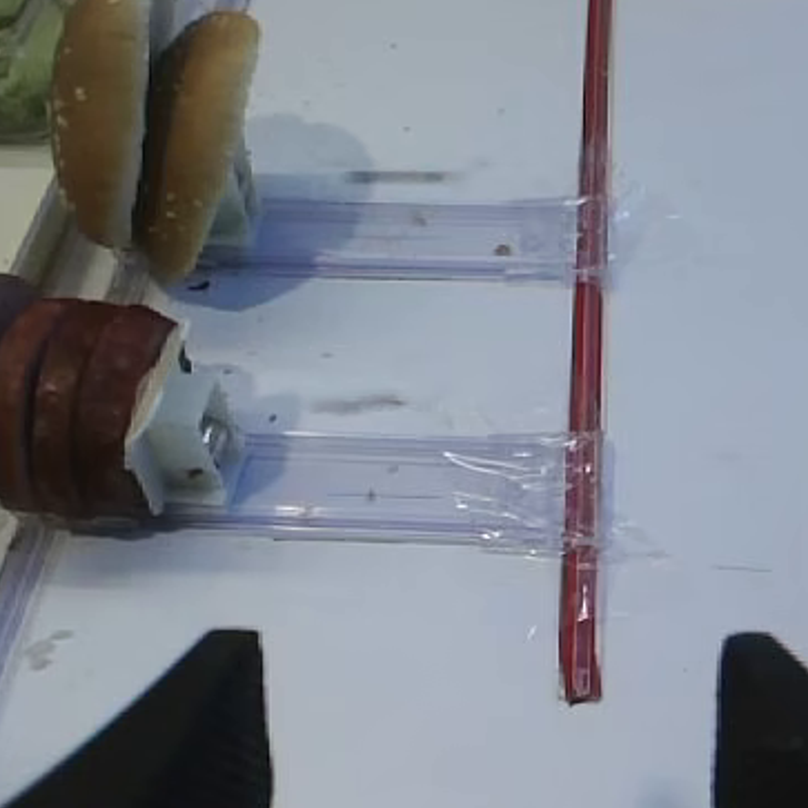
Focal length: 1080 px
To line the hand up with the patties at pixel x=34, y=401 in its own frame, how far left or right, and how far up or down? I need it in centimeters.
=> left 12.3, down 3.1
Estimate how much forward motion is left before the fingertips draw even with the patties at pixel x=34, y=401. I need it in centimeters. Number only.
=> 17.7
